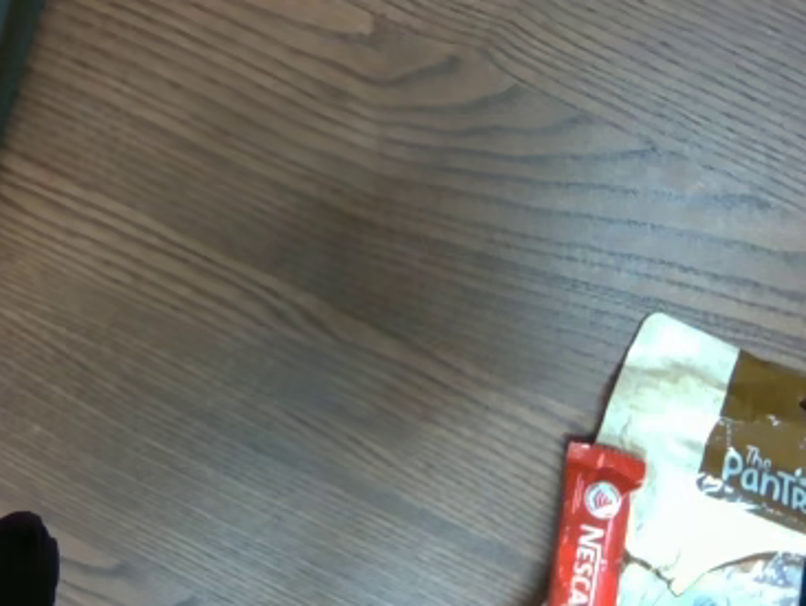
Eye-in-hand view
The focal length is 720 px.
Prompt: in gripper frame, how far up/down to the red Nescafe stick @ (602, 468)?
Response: It's 129 mm down in the gripper's frame.

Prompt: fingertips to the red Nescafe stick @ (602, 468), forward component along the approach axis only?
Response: Estimated 175 mm.

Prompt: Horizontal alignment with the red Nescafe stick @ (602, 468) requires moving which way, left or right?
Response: right

